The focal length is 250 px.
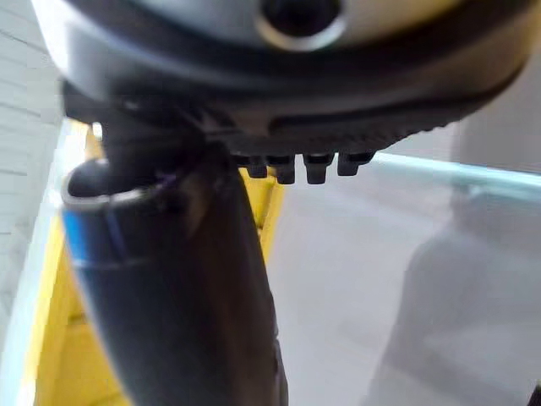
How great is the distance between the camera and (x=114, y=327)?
0.06 metres

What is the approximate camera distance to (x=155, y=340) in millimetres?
58

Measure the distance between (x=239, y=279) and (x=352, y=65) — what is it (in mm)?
55

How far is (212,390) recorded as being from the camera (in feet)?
0.22

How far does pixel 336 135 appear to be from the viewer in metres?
0.06

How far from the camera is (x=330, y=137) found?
60 millimetres

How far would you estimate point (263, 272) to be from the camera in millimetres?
74

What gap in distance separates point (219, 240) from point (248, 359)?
3.7cm

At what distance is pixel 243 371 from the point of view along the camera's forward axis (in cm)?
7.2

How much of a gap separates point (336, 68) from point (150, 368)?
76 millimetres

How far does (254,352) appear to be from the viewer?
73 millimetres

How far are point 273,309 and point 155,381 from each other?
0.113ft

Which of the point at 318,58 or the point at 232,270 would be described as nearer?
the point at 318,58

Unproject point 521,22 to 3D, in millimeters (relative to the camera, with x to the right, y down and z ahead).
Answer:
(47, -36, 47)

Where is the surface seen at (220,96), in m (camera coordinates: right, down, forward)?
(-0.010, -0.021, 0.047)

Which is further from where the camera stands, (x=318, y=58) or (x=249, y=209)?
(x=249, y=209)

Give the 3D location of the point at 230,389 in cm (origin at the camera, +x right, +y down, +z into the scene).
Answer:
(-1.3, 5.0, 7.1)

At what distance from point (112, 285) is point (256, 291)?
0.03 meters

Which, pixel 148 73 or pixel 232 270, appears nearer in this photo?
pixel 148 73

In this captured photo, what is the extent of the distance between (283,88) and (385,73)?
0.02 m

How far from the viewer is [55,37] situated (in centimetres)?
4.3
